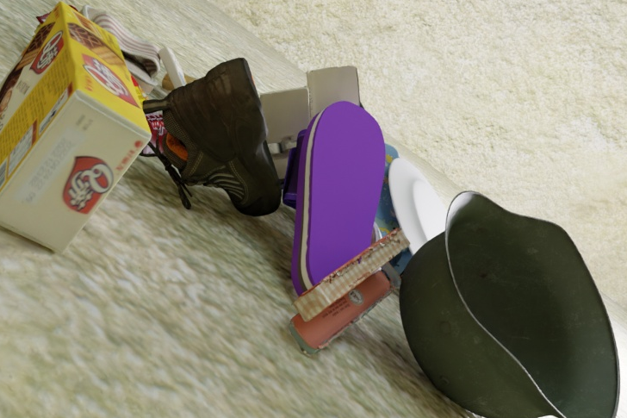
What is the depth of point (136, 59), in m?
0.889
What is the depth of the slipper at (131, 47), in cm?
113.9
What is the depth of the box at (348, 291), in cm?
73.7
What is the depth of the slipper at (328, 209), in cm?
87.2
